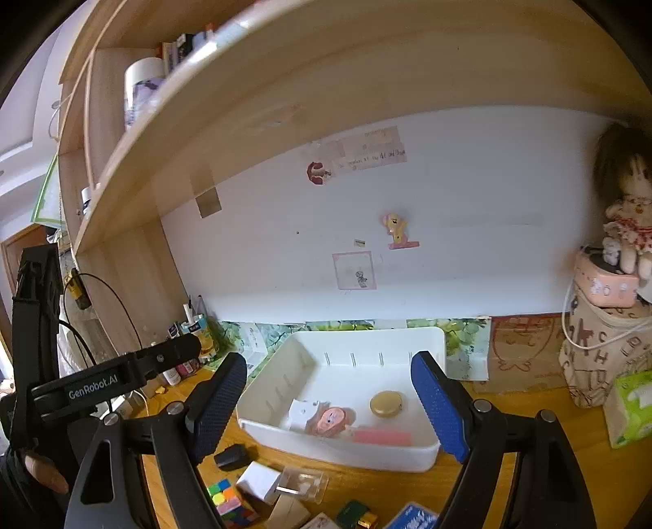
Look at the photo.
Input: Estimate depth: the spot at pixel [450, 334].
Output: 41.4 cm.
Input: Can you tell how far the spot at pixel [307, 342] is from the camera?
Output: 53.1 cm.
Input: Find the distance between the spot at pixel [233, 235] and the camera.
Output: 52.0 cm.
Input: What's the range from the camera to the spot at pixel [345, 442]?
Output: 25.5 cm.
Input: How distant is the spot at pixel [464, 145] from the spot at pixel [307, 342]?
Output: 47.4 cm.
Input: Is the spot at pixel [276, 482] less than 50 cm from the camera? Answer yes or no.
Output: Yes.
